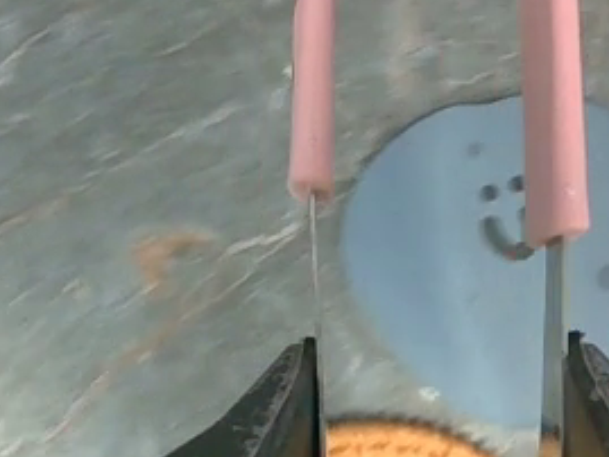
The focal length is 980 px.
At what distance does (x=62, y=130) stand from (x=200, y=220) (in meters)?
0.038

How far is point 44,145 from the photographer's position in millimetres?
241

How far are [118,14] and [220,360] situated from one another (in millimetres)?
86

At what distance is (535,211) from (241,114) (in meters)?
0.114

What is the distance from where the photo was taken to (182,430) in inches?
9.71

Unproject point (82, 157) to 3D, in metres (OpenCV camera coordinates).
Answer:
(-0.051, -0.017, 0.242)

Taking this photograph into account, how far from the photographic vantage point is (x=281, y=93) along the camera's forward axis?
24.0 centimetres

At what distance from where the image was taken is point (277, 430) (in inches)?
4.18

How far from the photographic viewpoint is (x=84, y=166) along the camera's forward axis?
0.793 feet

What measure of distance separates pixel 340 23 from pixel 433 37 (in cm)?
2.3

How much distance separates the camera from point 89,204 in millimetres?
242

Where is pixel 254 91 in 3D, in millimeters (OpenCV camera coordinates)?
(-11, -33, 240)

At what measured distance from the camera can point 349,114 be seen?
9.47 inches

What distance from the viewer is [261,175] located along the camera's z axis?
0.242 metres

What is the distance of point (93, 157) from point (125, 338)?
0.144 ft

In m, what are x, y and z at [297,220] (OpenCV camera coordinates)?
(-0.001, -0.002, 0.242)

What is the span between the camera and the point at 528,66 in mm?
141

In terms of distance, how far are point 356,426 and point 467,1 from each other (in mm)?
109
